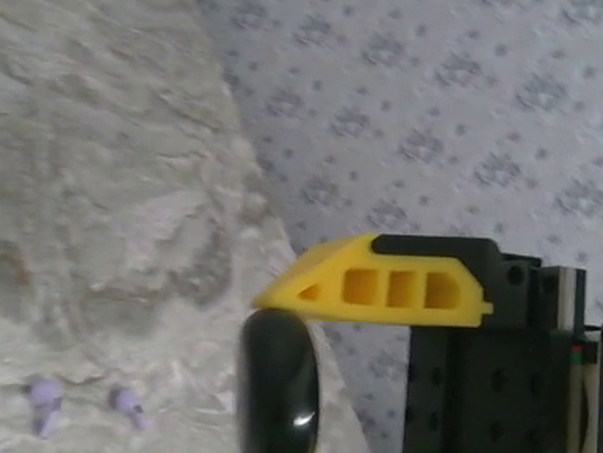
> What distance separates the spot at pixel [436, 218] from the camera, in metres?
0.723
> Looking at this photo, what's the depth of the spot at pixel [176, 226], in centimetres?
52.3
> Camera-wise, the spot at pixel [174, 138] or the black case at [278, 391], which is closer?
black case at [278, 391]
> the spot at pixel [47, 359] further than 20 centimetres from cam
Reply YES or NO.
YES
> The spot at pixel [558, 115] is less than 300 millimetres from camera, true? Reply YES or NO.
NO
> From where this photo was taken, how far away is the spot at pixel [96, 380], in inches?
14.9
